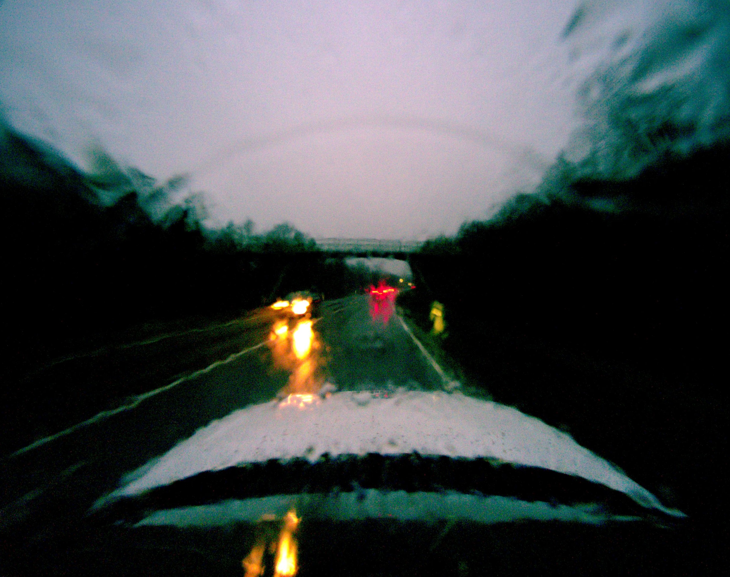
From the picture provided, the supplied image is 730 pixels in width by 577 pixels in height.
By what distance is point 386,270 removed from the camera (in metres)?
47.7

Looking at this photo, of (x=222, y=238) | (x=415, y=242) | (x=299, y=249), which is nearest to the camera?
(x=222, y=238)

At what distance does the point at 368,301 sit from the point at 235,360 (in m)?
28.1

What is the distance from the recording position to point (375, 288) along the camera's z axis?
113ft

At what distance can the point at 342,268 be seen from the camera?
251 ft

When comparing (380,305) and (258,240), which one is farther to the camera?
(380,305)

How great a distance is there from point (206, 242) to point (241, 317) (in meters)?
12.2

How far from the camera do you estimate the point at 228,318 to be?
49.5 feet

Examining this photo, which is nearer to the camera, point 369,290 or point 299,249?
point 299,249

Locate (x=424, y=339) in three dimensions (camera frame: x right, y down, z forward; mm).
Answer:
(1706, 1602, 8501)

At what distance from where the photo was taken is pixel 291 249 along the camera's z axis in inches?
1056

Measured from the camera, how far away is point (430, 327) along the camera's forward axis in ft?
29.4

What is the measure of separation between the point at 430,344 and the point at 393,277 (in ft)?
131

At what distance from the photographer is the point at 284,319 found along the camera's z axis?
1585 centimetres

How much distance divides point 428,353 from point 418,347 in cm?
75

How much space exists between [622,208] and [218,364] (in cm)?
1017

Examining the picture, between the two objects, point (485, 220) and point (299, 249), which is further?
point (299, 249)

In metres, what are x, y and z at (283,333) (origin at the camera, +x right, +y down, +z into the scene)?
(-2.96, 1.57, 9.32)

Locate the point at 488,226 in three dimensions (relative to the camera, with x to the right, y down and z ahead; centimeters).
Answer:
(698, -354, 1615)

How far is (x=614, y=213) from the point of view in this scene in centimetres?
785

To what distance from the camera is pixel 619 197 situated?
7.58m

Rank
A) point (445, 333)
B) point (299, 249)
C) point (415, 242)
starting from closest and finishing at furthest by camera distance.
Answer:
point (445, 333) < point (299, 249) < point (415, 242)

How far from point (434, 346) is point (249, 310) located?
53.0 feet
